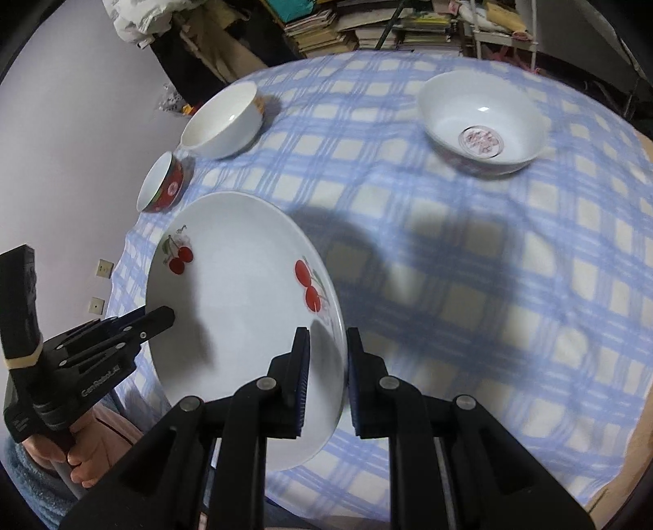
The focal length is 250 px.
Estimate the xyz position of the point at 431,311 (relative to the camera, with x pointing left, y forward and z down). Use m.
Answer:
(-0.078, 0.173, 0.030)

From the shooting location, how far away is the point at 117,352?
0.357 ft

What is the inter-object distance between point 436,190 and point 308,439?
0.200 m

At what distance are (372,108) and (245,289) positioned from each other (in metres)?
0.236

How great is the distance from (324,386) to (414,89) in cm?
30.3

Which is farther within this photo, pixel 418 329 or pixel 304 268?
pixel 418 329

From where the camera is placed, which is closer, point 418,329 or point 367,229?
point 418,329

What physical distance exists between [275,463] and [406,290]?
15.0cm

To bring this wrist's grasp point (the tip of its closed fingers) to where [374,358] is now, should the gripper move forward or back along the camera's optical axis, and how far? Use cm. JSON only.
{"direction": "back", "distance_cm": 3.7}

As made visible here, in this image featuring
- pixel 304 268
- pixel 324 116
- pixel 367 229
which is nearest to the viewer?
pixel 304 268

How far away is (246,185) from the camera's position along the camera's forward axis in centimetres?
27.6

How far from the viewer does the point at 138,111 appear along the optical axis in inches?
30.37

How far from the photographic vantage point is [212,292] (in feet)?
0.574

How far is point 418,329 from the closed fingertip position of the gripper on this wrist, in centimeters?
8.1

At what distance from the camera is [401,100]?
0.225 m

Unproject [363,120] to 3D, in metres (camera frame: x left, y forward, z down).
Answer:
(-0.042, 0.240, -0.165)

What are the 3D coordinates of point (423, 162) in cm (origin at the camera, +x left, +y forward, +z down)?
(-8.7, 19.8, -9.7)

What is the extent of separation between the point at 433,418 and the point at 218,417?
0.225 ft

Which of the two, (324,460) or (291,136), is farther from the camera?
(291,136)

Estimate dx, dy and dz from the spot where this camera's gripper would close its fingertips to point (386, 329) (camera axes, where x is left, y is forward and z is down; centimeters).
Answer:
(-4.5, 5.4, 0.8)

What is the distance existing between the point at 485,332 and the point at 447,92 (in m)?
0.210

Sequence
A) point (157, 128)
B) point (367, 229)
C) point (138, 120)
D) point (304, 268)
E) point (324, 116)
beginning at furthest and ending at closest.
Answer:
point (157, 128), point (138, 120), point (324, 116), point (367, 229), point (304, 268)

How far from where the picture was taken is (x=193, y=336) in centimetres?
18.0

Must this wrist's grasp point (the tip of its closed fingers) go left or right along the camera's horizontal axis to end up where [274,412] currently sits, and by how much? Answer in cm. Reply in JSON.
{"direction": "left", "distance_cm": 1.7}

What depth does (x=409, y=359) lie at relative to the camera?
0.171 metres

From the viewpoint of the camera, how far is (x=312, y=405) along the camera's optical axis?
0.119m

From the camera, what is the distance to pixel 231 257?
16.2 cm
